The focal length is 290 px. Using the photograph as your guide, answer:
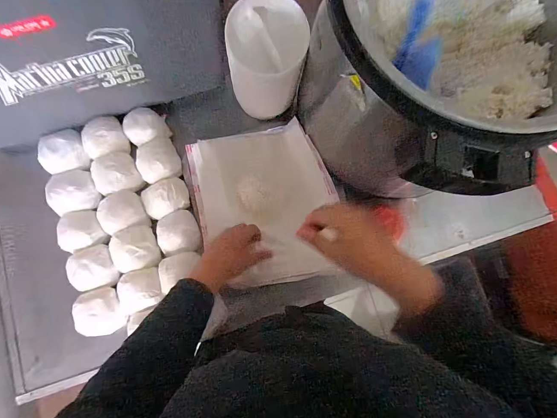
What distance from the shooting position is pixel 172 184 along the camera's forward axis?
21.41 inches

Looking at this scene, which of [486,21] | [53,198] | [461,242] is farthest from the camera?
[461,242]

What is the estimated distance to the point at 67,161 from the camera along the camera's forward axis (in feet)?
1.769

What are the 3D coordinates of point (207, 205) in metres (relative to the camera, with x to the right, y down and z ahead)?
(-0.140, -0.008, 0.569)

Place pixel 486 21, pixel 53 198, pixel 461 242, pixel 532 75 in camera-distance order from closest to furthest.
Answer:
pixel 532 75 → pixel 486 21 → pixel 53 198 → pixel 461 242

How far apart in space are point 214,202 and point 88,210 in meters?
0.233

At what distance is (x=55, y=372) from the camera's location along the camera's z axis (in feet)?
1.689

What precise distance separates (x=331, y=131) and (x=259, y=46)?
17.9cm

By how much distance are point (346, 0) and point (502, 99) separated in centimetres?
27.9

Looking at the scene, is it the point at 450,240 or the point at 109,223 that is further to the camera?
the point at 450,240

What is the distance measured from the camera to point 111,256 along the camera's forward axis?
520mm

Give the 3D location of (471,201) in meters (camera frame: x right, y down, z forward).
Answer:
(0.398, -0.015, 0.594)

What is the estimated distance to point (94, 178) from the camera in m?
0.544

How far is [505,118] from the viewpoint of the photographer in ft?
1.282

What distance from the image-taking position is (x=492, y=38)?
45.2 centimetres

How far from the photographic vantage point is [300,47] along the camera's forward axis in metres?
0.466

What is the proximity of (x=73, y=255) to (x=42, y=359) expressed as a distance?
0.192 meters

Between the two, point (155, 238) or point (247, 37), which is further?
point (155, 238)

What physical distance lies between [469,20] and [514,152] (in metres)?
0.301

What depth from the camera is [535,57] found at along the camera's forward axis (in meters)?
0.423

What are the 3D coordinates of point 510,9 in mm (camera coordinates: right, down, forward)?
(347, -298, 434)

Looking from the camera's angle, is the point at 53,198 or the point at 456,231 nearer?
the point at 53,198

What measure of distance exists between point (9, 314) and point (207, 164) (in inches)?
17.52
